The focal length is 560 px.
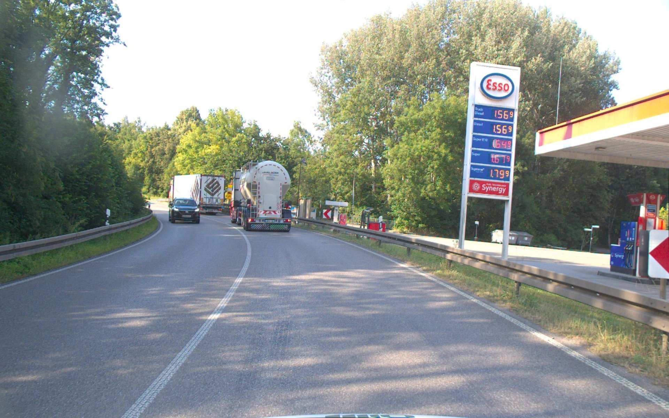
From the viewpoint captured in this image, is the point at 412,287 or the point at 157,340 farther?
the point at 412,287

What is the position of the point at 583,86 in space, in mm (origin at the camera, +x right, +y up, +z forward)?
(32573, 15209, 75336)

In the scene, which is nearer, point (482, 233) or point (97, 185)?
point (97, 185)

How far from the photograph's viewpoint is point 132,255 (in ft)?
54.8

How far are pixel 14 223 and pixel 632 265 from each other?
21.5m

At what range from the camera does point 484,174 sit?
19.8 meters

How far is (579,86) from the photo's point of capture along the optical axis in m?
72.3

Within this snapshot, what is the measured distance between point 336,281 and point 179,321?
4.62 metres

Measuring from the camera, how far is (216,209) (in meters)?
58.1

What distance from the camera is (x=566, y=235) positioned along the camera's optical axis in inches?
3111

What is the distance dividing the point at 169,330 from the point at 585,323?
5.38 m

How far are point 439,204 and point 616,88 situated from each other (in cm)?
3655

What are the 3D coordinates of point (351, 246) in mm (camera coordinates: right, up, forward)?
(434, -1502, 21860)

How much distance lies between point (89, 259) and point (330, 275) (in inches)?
286

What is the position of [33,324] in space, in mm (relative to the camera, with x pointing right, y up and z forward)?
(-3909, -1446, 7179)

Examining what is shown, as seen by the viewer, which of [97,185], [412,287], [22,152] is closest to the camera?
[412,287]

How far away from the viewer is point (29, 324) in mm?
7235

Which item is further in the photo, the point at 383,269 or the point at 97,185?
the point at 97,185

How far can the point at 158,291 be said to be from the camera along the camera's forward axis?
1013 centimetres

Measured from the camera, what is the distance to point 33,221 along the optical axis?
16714 mm

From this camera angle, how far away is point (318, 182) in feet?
196

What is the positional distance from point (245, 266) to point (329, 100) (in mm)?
67233

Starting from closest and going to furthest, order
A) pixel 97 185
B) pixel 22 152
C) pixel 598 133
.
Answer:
pixel 22 152
pixel 598 133
pixel 97 185
